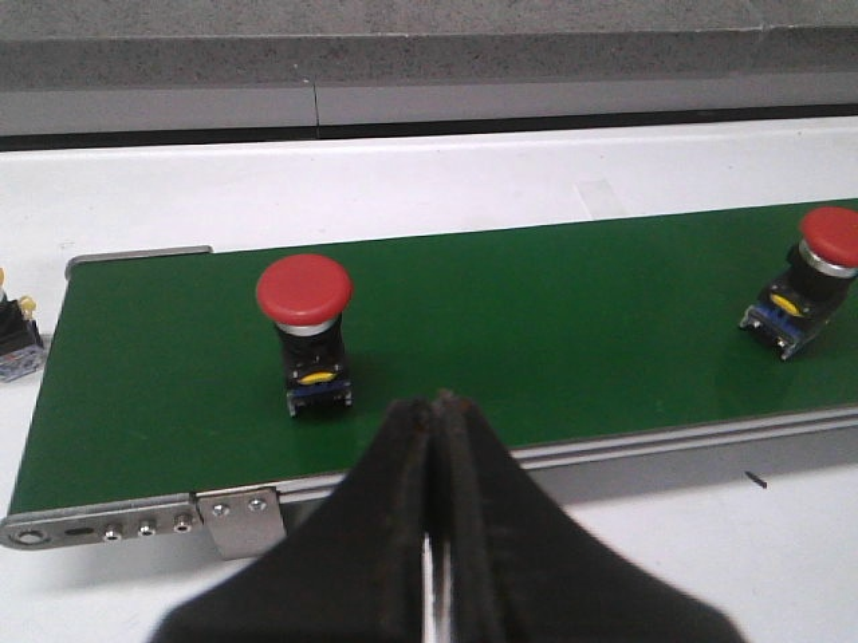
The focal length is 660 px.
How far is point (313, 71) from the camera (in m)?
0.520
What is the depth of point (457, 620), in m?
0.072
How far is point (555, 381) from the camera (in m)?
0.330
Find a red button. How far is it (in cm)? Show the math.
Location: (304, 288)
Edge pixels: (256, 290), (351, 290)
Apparent size = 351 − 256 = 95 px
Real size ≈ 3.8 cm
Distance from the camera = focal length × real size ÷ apparent size = 660 × 3.8 ÷ 95 = 26.4 cm
